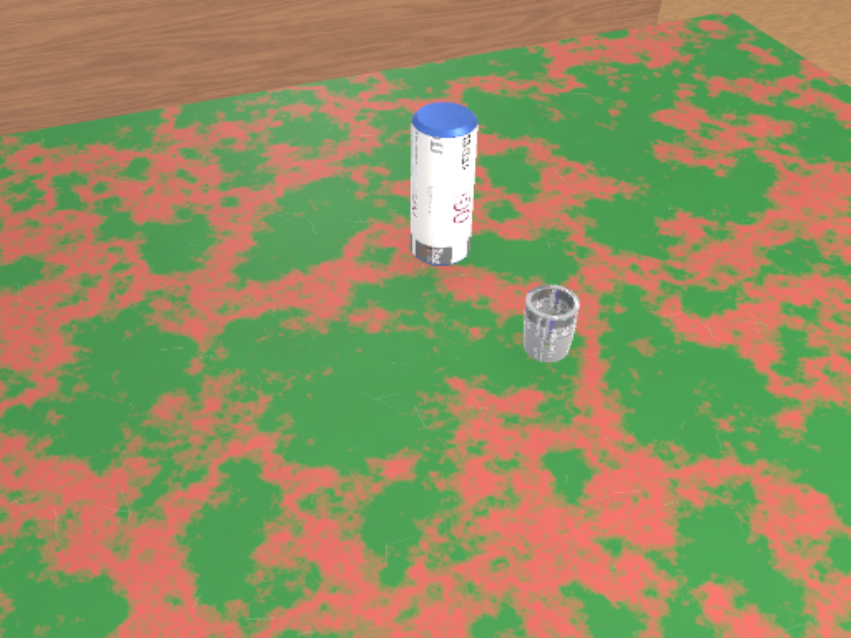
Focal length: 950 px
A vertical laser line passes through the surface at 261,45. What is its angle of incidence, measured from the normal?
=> 90 degrees
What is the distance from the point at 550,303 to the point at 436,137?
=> 158 millimeters
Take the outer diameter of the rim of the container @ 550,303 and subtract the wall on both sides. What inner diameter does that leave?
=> 33 millimeters
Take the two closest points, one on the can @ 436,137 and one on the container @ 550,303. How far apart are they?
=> 103 millimeters
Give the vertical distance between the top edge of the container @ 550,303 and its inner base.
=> 45 millimeters
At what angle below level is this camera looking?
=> 41 degrees
